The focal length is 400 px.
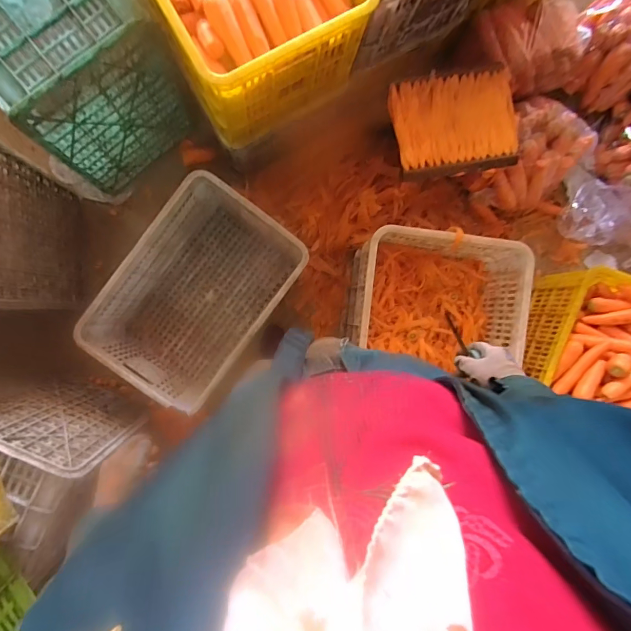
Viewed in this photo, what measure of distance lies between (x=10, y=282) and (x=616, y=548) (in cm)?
108.1

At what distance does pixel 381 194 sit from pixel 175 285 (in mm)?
687

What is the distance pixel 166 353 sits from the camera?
1.243 metres

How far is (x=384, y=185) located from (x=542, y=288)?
0.593 m

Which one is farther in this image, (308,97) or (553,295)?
(553,295)

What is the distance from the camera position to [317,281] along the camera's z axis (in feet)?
4.241

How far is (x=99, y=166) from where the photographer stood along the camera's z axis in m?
1.077

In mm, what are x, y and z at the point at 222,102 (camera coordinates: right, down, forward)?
(-189, -429, 823)

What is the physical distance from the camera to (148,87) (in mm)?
951

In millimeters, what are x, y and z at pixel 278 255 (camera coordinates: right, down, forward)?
(-117, -188, 1273)

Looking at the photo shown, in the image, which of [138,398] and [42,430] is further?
[138,398]

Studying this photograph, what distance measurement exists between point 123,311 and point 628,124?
179.0 cm

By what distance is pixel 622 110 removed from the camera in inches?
57.32

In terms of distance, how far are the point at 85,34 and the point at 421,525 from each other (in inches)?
39.81

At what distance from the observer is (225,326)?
126.6 cm

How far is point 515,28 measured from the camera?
1.234 meters

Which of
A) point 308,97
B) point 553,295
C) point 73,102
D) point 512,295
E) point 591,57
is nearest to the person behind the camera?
point 73,102

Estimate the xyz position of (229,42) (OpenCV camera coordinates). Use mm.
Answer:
(-171, -536, 806)

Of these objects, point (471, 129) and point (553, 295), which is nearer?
point (471, 129)

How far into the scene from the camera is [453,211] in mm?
1358

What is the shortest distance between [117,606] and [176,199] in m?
0.963

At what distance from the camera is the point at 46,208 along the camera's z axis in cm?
103.8

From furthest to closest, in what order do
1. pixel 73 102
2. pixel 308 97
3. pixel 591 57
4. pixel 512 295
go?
1. pixel 591 57
2. pixel 512 295
3. pixel 308 97
4. pixel 73 102
